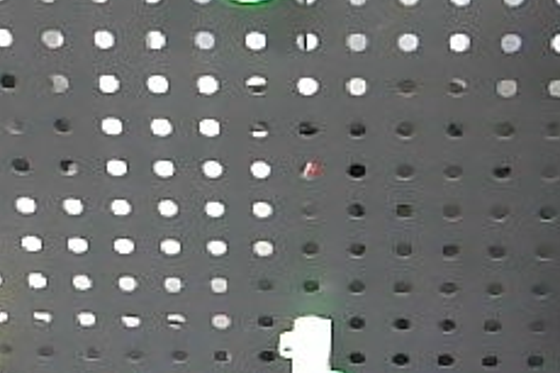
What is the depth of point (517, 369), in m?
0.43
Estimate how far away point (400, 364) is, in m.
0.43
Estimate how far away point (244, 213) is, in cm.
40.1
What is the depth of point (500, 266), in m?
0.41
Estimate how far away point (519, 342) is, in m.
0.42
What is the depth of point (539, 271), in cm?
40.7
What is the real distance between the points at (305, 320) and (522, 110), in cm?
10.9
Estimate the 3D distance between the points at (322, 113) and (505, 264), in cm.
8.3
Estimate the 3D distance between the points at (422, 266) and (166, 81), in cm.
10.8
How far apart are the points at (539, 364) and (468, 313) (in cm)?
3.5
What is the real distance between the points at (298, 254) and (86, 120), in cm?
8.5
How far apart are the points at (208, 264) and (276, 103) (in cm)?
6.8
